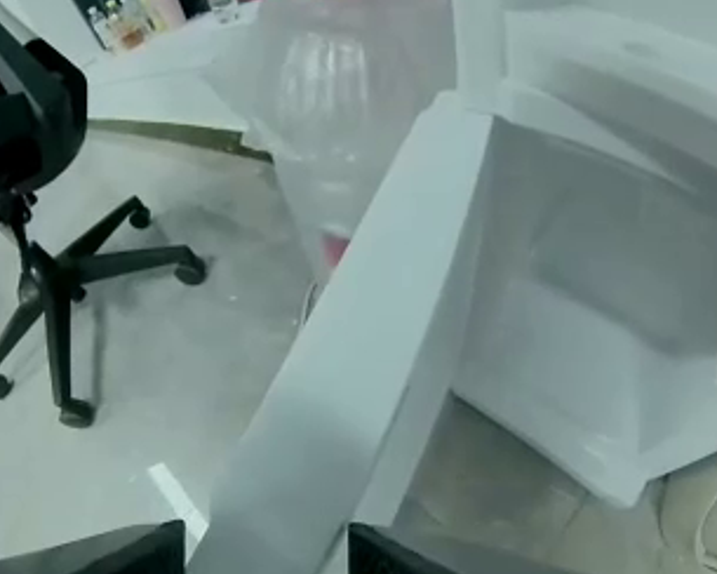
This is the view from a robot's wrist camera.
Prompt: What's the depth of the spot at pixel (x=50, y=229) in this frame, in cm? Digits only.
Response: 109.4

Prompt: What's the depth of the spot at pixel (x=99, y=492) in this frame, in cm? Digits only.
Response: 43.5

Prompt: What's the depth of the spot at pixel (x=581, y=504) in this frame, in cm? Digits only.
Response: 37.8

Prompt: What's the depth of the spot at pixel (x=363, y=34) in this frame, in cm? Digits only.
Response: 25.4

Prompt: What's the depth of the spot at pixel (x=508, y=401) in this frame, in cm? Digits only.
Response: 43.7

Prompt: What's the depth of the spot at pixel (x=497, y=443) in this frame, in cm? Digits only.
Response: 43.5

